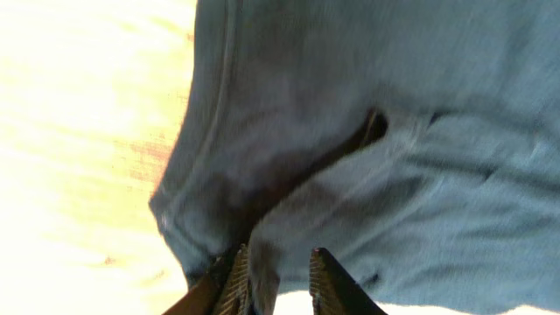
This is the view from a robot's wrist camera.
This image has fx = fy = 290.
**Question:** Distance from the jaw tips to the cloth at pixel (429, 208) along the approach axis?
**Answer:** ~4.7 centimetres

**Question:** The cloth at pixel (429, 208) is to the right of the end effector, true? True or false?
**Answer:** true

